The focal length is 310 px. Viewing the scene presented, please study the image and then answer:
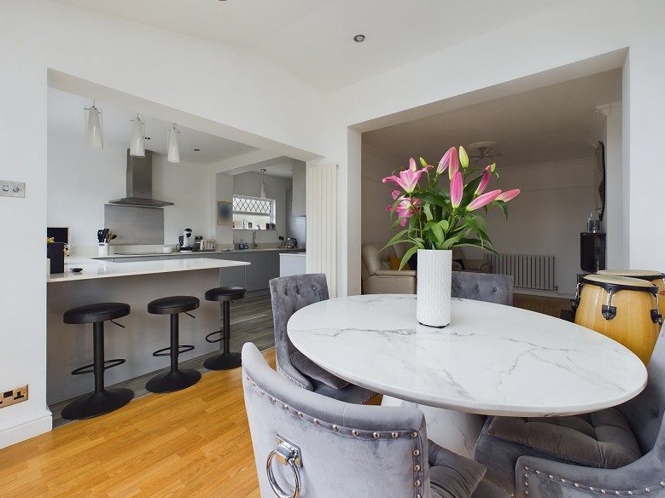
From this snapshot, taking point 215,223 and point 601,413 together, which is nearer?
point 601,413

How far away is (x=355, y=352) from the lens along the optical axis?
942 millimetres

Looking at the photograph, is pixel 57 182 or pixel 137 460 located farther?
pixel 57 182

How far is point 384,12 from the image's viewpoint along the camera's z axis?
2.23 meters

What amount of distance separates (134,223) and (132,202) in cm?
40

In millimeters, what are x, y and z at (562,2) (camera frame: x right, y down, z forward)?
(1590, -1709, 2144)

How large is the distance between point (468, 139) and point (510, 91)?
224 cm

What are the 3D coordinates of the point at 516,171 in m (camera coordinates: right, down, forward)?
(3.78, -1.59, 6.34)

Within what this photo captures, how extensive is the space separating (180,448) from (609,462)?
183cm

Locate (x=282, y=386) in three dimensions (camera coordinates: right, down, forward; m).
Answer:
(-0.08, 0.22, 0.49)

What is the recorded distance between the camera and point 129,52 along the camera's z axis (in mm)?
2067

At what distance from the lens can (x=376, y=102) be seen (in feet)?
10.4

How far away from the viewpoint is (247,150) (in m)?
5.02

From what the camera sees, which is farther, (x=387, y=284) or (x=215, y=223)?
(x=215, y=223)

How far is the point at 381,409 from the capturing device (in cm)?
41

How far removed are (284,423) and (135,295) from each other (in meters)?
2.56

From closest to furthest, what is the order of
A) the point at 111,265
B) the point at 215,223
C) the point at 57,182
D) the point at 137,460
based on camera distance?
the point at 137,460 < the point at 111,265 < the point at 57,182 < the point at 215,223

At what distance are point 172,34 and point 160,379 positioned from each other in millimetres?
2621

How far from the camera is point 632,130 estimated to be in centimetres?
193

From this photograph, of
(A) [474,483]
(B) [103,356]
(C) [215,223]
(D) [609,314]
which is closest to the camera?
(A) [474,483]

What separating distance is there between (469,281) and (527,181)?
17.8 ft

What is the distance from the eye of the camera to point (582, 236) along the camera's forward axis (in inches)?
147

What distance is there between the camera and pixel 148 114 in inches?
94.7
